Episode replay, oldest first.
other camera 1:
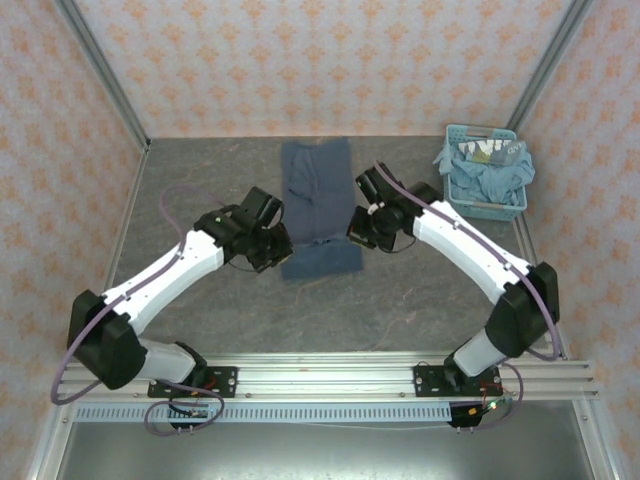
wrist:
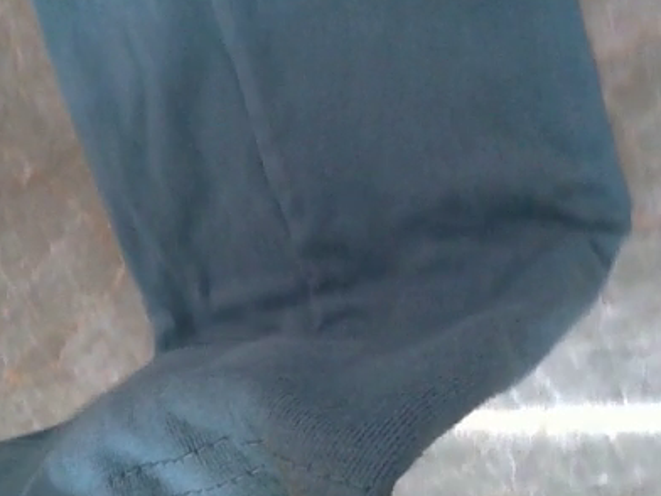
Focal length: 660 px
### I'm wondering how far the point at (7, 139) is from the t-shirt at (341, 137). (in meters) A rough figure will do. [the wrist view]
0.18

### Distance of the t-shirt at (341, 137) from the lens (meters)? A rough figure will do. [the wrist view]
0.25

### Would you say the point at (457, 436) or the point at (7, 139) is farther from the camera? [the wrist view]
point at (7, 139)

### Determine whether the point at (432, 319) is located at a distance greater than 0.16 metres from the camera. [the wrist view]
Yep

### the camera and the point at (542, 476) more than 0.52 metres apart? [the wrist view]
Nope

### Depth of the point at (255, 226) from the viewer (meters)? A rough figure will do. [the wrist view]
0.28

